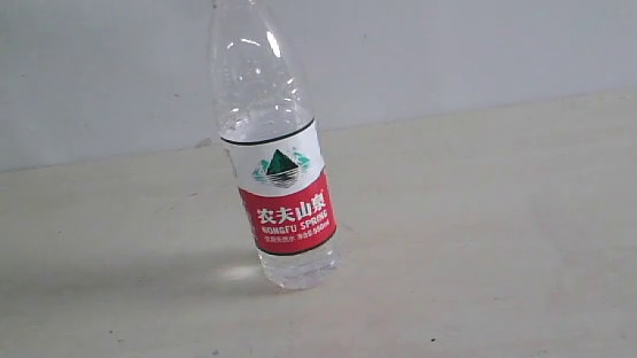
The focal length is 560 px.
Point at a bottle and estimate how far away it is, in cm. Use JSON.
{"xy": [266, 123], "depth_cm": 36.4}
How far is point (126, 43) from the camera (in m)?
0.634
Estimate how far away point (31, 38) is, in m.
0.628
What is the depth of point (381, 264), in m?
0.455
